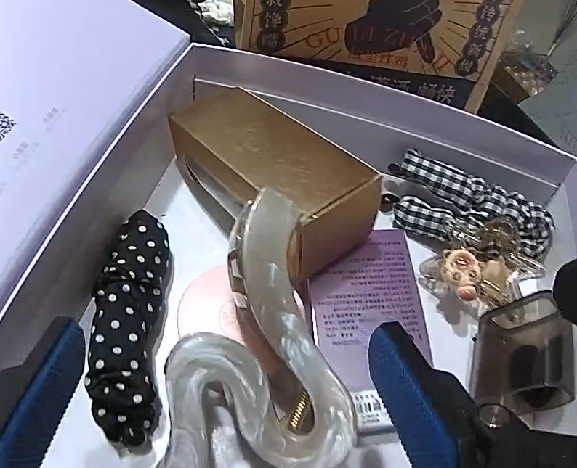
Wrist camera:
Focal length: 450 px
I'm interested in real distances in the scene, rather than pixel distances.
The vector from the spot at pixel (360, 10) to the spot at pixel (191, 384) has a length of 7.3 inches.
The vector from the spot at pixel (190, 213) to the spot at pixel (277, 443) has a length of 4.9 inches.
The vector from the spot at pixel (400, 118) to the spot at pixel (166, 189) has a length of 4.9 inches.
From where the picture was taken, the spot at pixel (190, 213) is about 8.5 inches away.
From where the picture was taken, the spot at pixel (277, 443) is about 5.1 inches away.
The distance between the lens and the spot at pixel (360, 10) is 7.9 inches.
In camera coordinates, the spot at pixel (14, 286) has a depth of 5.0 inches.
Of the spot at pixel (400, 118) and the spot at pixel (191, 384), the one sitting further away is the spot at pixel (400, 118).
